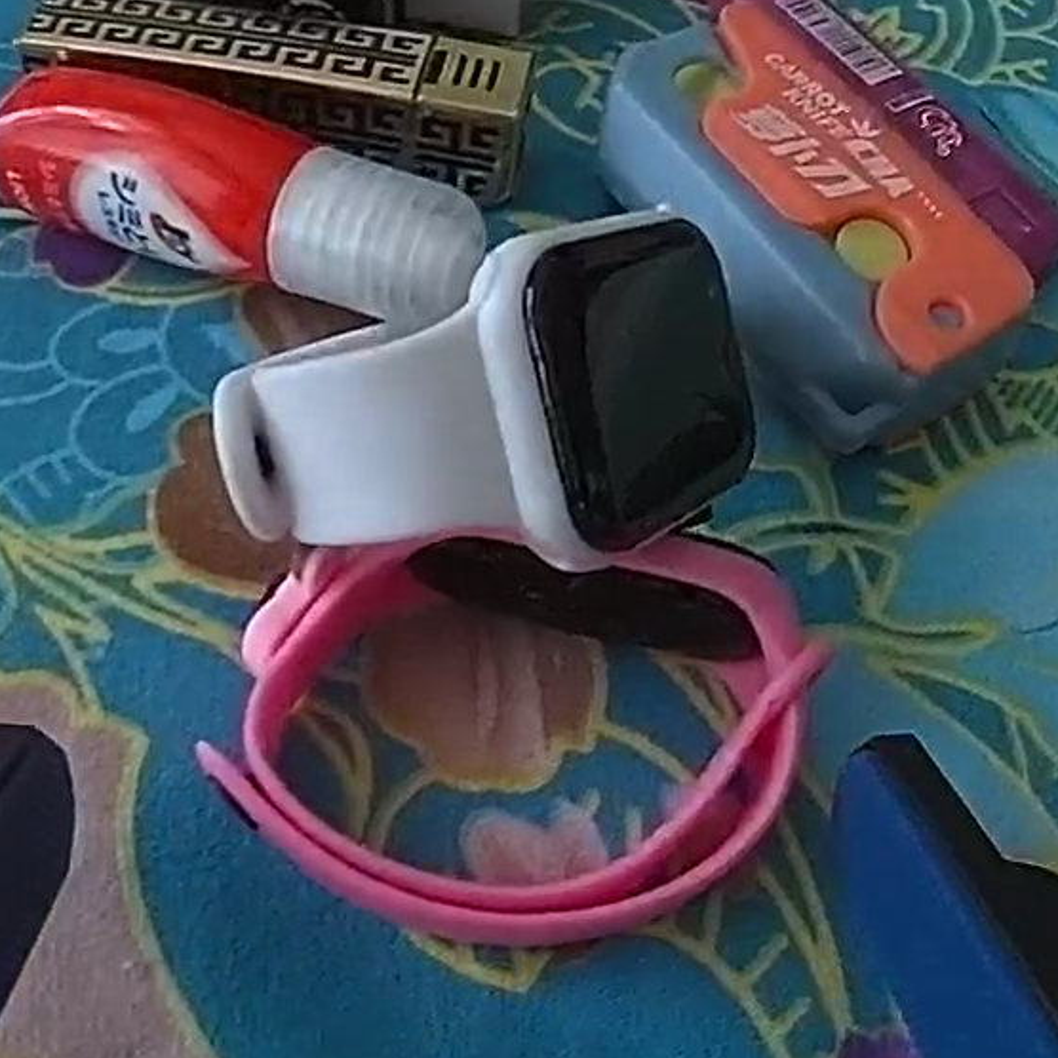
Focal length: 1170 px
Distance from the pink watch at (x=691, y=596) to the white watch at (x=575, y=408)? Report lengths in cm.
3.5
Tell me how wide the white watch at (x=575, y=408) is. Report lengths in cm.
2.7
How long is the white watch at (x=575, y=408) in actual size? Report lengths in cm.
5.6
